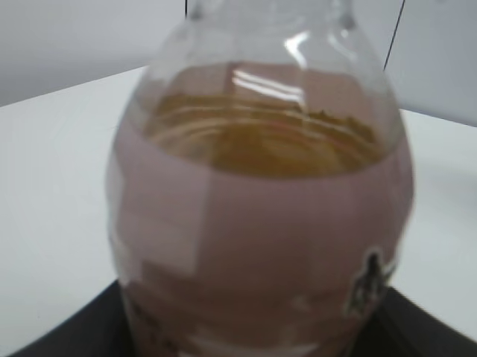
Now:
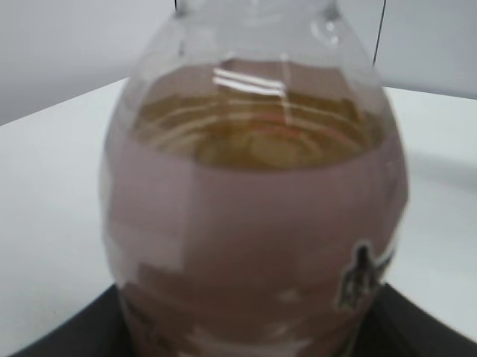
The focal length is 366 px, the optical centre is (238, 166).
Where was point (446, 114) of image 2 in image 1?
[443, 140]
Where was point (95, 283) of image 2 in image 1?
[73, 291]
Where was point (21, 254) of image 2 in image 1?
out of view
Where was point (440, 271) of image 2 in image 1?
[434, 306]
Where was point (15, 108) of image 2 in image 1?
[1, 89]
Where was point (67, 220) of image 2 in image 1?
[48, 217]
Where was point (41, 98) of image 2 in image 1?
[30, 81]
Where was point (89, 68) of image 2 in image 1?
[84, 54]
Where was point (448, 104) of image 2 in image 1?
[445, 129]
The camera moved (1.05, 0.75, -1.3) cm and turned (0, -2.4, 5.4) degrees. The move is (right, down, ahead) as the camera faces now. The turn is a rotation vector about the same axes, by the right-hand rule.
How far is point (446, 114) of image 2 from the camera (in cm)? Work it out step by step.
Same point in image 1: (443, 140)
Lens distortion: small
Corrected for the turn = (443, 140) rotated by (0, 2.4, -5.4) degrees = (460, 119)
Disparity in x = 460 − 446 = 14 px
Pixels from centre = 460 − 238 = 222 px
Depth = (focal length × move right − pixels from centre × move ahead) ÷ disparity = (366 × 1.05 − 222 × (-1.3)) ÷ 14 = (384.3 − (-288.6)) ÷ 14 = 672.9 ÷ 14 = 48.1 cm
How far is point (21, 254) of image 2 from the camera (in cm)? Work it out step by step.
Same point in image 1: out of view, so can't triangulate
Depth ≈ 26.0 cm
